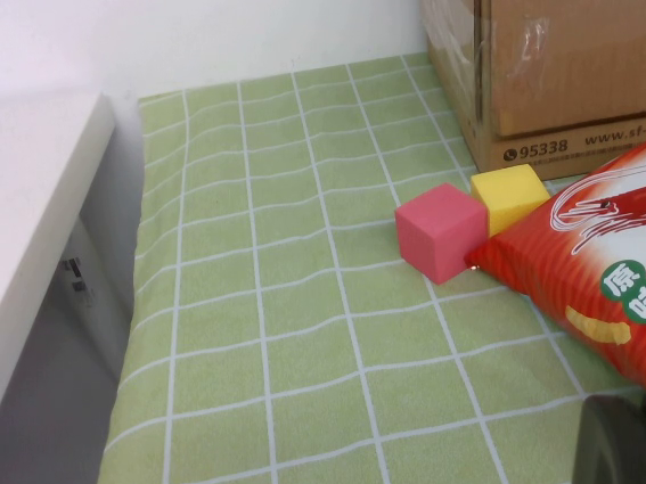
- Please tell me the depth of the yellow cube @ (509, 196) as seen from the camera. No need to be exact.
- Approximately 15 inches.
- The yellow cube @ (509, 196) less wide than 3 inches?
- Yes.
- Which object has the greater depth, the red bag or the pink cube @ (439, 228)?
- The pink cube.
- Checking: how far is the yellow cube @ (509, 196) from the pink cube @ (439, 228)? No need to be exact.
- Approximately 2 inches.
